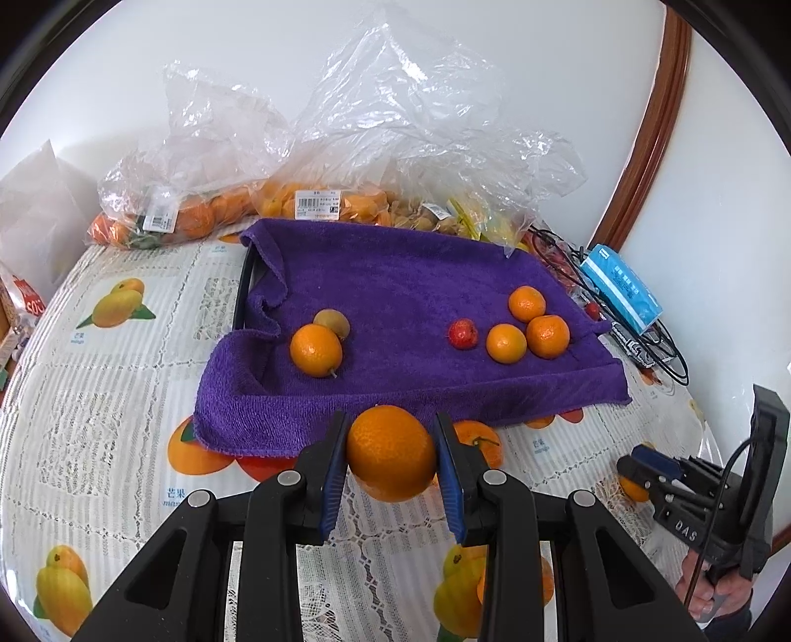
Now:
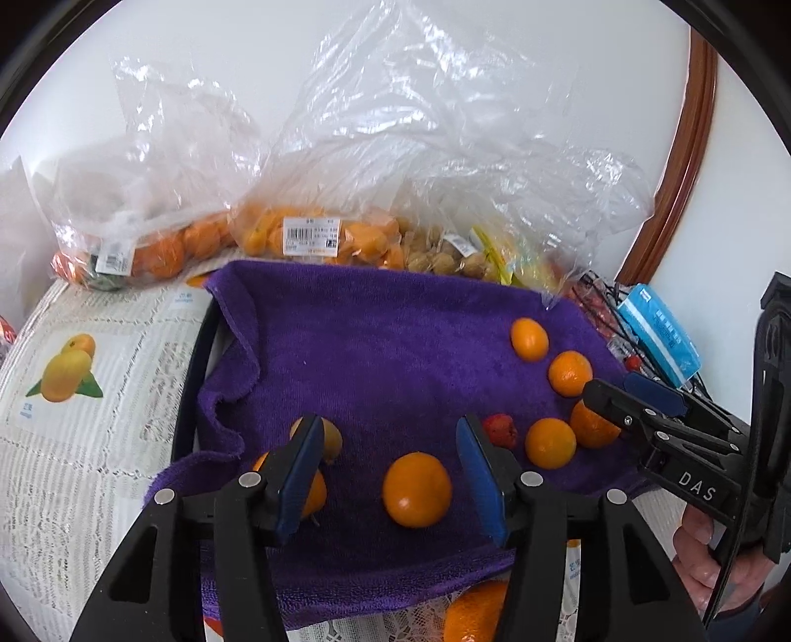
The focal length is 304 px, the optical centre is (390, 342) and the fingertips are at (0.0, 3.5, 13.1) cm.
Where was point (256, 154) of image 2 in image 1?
[284, 141]
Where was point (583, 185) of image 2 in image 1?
[519, 157]
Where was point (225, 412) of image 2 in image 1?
[267, 310]
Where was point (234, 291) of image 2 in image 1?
[265, 238]
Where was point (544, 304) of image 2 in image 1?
[505, 254]
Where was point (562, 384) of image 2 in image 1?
[519, 310]
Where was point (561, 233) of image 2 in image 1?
[511, 195]
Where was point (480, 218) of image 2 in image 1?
[452, 189]
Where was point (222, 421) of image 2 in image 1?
[265, 312]
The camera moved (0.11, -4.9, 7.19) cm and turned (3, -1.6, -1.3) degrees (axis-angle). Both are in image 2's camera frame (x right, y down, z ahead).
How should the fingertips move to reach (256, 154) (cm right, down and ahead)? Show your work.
In image 1: (284, 141)
Lens distortion: noticeable, but triangulation still works here
Without the rotation = (284, 141) rotated by (-3, 1.6, 1.3) degrees = (301, 163)
Shift in x = 301 - 256 = 45 px
Pixels from centre = 301 - 390 = -89 px
Depth = (focal length * move right - pixels from centre * move ahead) / shift = (304 * 0.11 - (-89) * 7.19) / 45 = (33.44 - (-639.91)) / 45 = 673.35 / 45 = 15.0 cm
Right of the camera ~ -8.4 cm
Down from the camera ~ -11.7 cm
Offset = (right, down, depth) - fingertips = (-8.4, -11.7, 15.0) - (0.0, 3.5, 13.1) = (-8.4, -15.2, 1.9) cm
Between the fingers? no
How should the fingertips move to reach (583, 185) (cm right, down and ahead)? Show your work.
In image 1: (519, 157)
Lens distortion: too large to triangulate
Depth ~ 14.2 cm
Right of the camera ~ 12.0 cm
Down from the camera ~ -9.7 cm
Offset = (right, down, depth) - fingertips = (12.0, -9.7, 14.2) - (0.0, 3.5, 13.1) = (12.0, -13.2, 1.1) cm
Between the fingers? no
